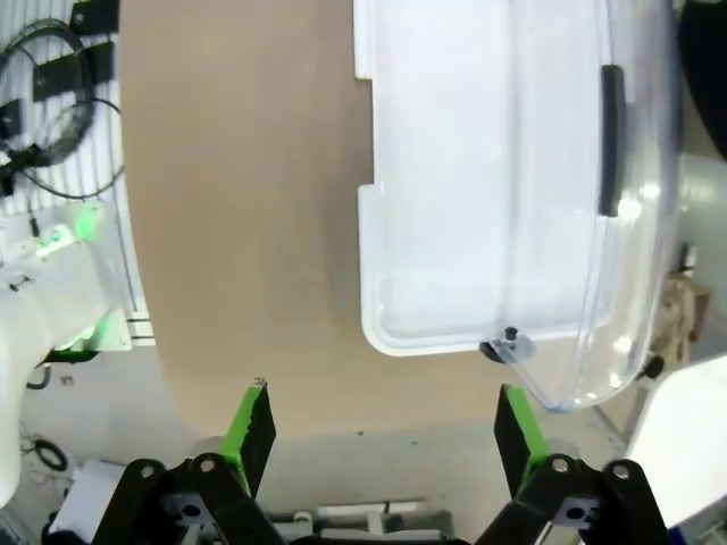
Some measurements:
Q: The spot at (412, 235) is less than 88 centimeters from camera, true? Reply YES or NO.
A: YES
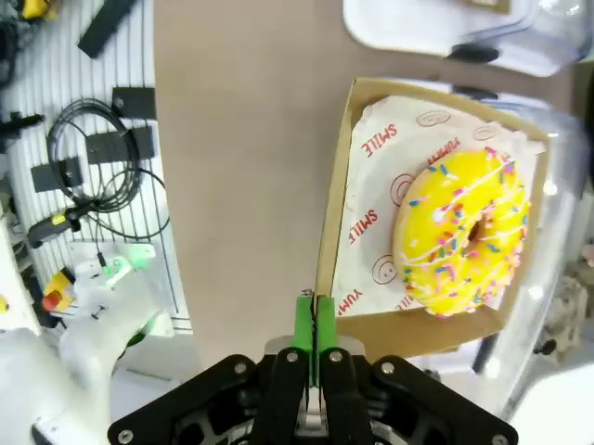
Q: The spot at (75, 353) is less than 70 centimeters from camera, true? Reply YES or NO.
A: YES
